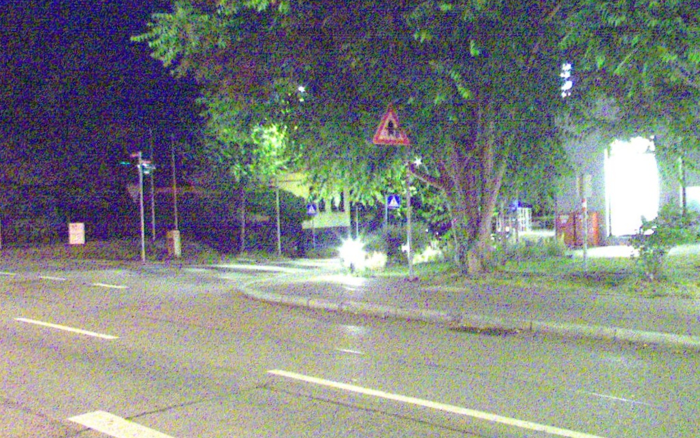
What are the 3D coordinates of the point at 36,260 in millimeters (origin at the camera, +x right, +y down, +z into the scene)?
(-12462, 1616, 28761)

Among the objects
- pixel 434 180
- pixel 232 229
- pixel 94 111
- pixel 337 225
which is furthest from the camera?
pixel 337 225

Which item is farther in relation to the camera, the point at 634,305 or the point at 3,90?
the point at 3,90

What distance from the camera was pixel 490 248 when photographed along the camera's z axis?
13062mm

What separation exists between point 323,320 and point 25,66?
26425 mm

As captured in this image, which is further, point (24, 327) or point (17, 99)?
point (17, 99)

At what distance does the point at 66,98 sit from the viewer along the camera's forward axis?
107 ft

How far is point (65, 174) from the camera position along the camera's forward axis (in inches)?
1219

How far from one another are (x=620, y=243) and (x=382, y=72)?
14749 millimetres

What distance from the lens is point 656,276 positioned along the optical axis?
10832 millimetres

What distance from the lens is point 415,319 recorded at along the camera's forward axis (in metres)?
9.36

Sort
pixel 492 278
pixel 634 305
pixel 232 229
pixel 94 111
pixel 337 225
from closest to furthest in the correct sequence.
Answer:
1. pixel 634 305
2. pixel 492 278
3. pixel 94 111
4. pixel 232 229
5. pixel 337 225

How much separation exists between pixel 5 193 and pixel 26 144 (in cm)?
260

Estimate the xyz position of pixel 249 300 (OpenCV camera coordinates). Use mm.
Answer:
(-1774, 1439, 12541)

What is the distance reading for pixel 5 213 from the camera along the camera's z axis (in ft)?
101

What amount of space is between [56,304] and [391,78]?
704 cm

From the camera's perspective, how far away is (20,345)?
8489 millimetres

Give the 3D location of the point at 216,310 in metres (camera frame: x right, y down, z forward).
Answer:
(-2.13, 1.44, 11.29)

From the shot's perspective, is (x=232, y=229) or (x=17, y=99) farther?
(x=232, y=229)

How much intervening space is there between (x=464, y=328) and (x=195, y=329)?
11.5ft

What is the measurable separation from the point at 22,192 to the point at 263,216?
12407 millimetres

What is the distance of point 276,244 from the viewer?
39.7 meters

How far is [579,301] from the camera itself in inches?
366
